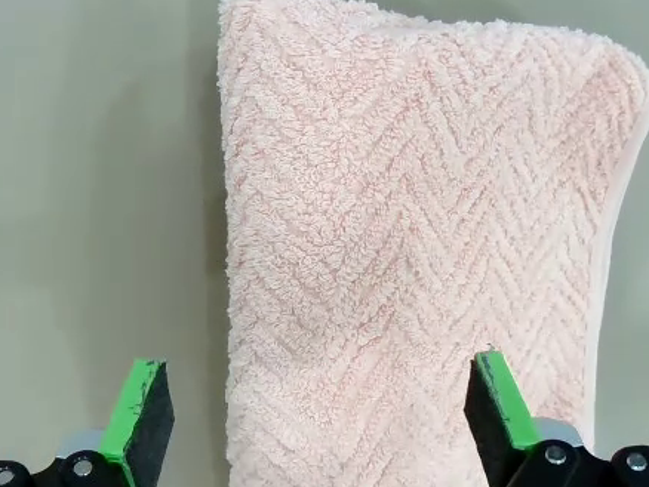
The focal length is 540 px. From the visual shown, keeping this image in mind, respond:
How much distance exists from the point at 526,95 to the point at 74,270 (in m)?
0.192

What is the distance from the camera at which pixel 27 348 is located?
18.4 centimetres

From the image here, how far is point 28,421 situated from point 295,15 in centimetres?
18.6

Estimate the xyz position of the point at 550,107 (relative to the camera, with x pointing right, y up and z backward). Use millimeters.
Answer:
(96, 57, -209)

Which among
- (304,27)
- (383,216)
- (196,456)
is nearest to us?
(304,27)

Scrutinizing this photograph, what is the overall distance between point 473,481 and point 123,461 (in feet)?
0.599

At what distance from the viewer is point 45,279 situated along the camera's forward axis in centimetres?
18.5

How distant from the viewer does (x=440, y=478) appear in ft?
0.729

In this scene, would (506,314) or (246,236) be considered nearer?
(246,236)

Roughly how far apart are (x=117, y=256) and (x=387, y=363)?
0.371 feet

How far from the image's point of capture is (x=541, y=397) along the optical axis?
0.240 metres

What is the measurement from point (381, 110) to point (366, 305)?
0.237ft

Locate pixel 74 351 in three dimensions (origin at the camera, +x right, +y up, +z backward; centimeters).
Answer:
(-9.7, -4.3, -19.3)

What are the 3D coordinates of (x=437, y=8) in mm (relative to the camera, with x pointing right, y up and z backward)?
(57, 117, -247)

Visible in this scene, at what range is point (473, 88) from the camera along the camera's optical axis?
0.642 ft

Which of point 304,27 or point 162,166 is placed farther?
point 162,166

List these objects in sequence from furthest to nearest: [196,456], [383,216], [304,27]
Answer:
[196,456]
[383,216]
[304,27]

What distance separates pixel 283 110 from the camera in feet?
0.580

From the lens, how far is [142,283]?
0.202 metres

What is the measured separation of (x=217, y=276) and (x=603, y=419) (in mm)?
311

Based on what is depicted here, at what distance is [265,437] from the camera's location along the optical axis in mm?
200

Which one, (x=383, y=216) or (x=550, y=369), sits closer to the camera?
(x=383, y=216)

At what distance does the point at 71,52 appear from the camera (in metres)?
0.179
